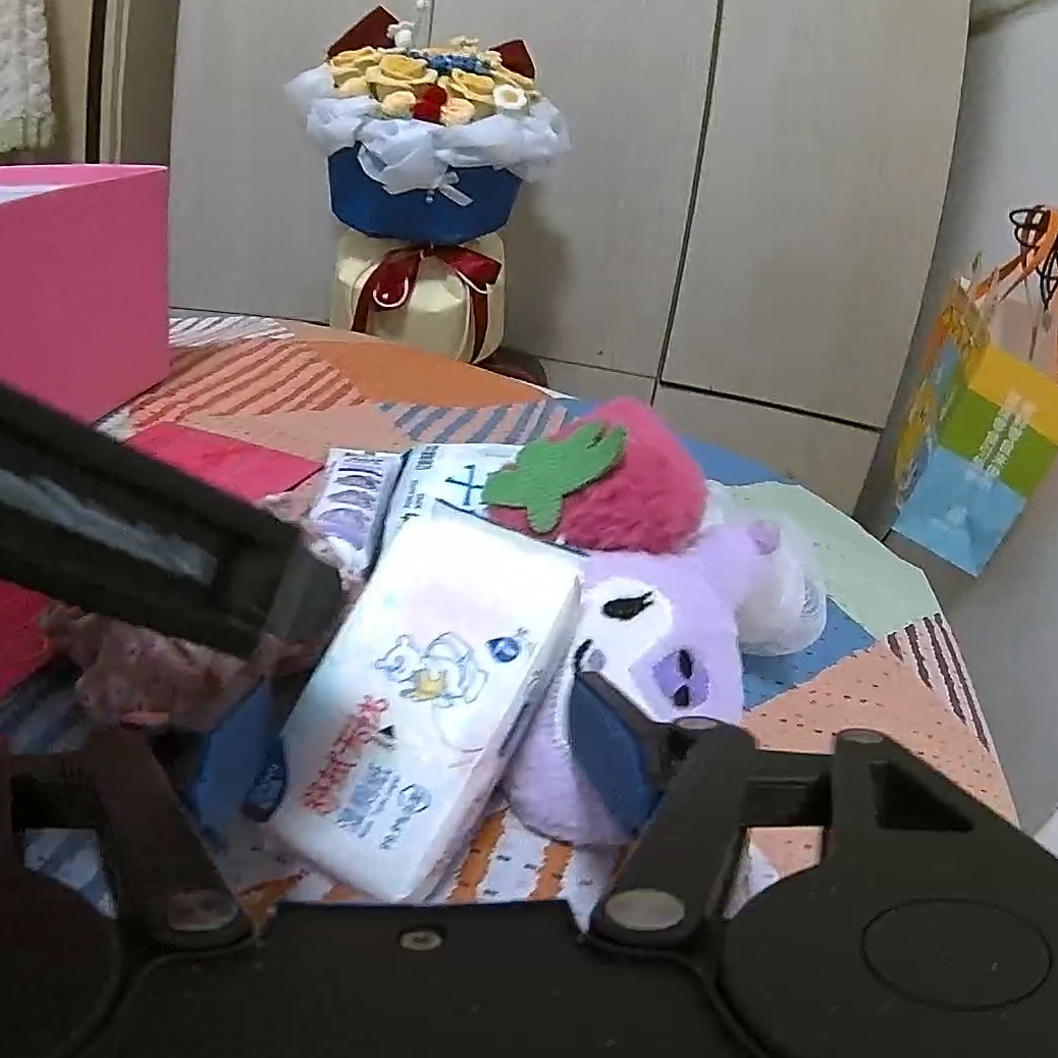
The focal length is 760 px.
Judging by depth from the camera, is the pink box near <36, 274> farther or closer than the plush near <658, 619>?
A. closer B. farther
B. farther
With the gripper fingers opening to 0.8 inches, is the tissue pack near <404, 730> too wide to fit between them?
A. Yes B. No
A. Yes
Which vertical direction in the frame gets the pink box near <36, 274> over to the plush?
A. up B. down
B. down
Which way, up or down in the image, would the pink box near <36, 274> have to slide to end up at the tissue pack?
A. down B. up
A. down
